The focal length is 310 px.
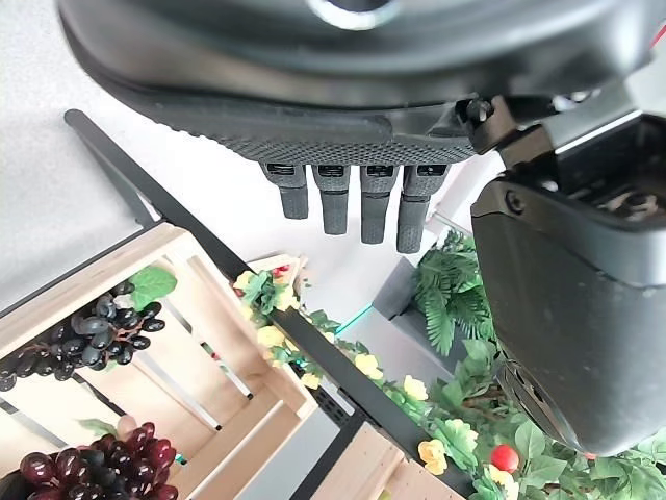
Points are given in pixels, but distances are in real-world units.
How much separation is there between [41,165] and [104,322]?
0.388 m

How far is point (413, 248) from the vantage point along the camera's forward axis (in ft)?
0.596

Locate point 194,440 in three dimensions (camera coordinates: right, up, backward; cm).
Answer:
(-27.9, -32.4, -57.7)

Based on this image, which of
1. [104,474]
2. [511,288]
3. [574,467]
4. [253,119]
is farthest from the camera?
[574,467]

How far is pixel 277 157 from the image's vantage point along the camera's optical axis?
0.299 feet

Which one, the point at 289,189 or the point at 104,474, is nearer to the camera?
the point at 289,189

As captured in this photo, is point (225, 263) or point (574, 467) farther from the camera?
point (574, 467)

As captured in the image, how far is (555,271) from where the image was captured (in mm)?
68

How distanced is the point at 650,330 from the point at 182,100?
0.104m

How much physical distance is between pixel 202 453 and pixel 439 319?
1.146 metres

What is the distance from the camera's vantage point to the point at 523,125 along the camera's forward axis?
56 mm

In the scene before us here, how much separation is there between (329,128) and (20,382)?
0.517 m

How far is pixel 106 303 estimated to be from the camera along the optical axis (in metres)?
0.376

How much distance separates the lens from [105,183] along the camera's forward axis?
2.163 feet

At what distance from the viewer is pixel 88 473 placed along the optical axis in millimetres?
332

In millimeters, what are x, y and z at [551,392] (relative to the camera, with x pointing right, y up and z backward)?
(65, -43, -104)

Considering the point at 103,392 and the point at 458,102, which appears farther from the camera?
the point at 103,392

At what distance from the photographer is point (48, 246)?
0.642 metres

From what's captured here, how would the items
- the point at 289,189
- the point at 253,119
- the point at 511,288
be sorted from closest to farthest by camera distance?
the point at 253,119
the point at 511,288
the point at 289,189

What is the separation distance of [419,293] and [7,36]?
60.79 inches

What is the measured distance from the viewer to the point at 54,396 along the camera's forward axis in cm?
39.5

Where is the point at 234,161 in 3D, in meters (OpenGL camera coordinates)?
(-0.318, 0.275, -0.892)

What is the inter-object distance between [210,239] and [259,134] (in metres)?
0.426
